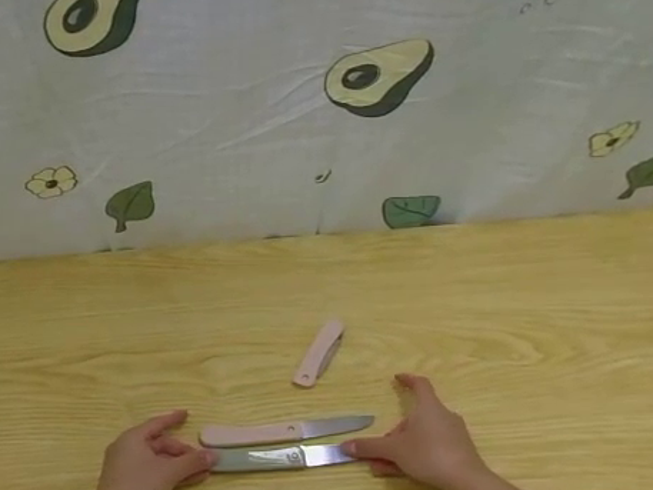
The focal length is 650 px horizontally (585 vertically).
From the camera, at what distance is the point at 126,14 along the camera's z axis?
53.7cm

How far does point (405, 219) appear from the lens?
33.10 inches

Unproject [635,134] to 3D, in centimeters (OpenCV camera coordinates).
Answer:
(31.6, -12.9, 78.0)

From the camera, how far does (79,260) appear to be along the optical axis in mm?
790

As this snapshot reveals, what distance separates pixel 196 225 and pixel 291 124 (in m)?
0.200

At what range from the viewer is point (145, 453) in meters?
0.550

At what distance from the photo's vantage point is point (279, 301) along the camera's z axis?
0.761 meters

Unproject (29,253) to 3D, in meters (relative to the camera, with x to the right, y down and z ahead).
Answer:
(-0.379, 0.012, 0.784)

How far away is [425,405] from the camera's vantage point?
2.019 feet

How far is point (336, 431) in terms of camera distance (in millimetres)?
655

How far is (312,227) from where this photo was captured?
83.8 cm

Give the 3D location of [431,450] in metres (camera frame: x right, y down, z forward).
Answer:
(0.080, 0.181, 0.553)

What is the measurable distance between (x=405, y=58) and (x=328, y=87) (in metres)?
0.079

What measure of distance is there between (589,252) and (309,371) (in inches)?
15.06

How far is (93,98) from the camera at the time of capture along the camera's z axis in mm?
588
